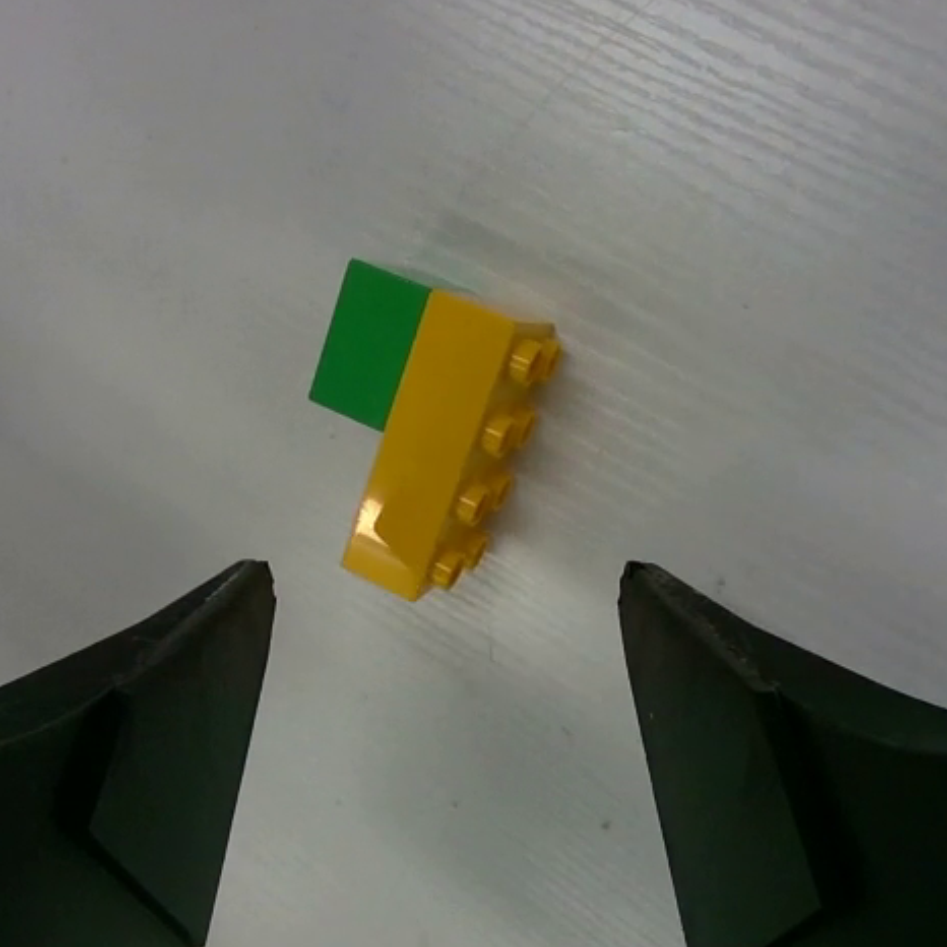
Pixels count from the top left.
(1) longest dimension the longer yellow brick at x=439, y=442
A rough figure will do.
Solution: 0.06 metres
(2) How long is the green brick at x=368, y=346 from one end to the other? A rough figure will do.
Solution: 0.03 metres
